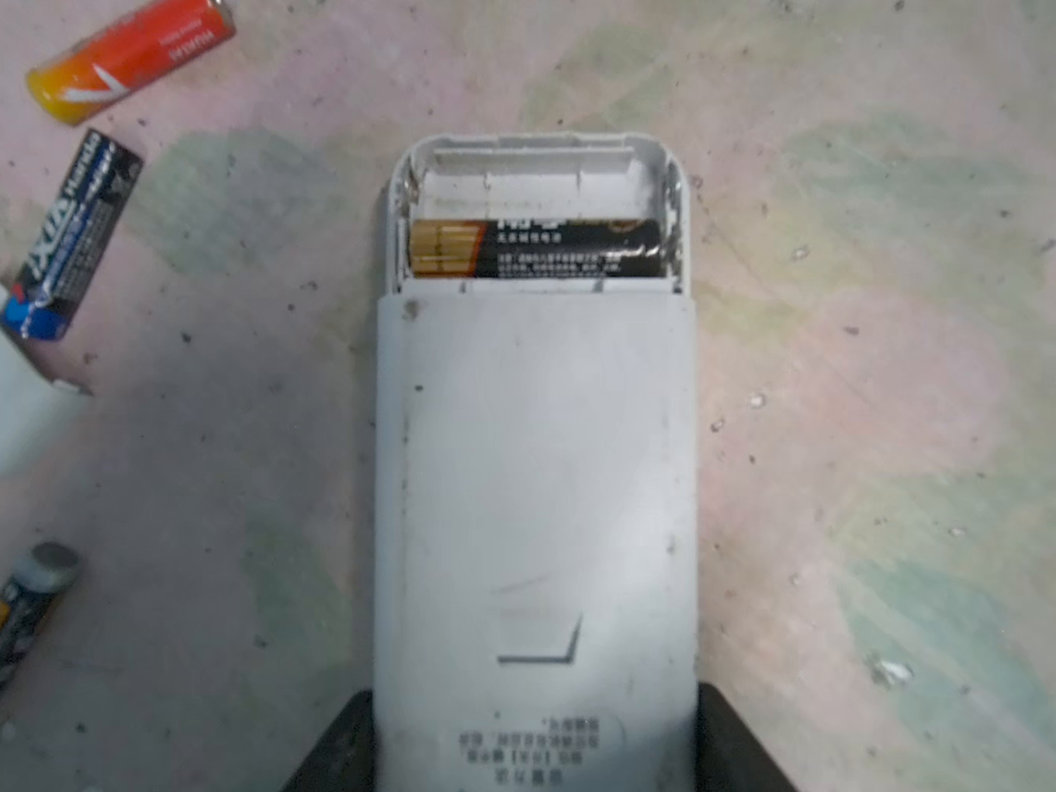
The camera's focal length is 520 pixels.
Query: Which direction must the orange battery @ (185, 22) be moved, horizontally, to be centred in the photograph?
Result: Right
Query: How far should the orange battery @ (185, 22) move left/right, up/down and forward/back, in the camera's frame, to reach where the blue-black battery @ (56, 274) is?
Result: Left: 2.7cm, down: 4.9cm, back: 0.0cm
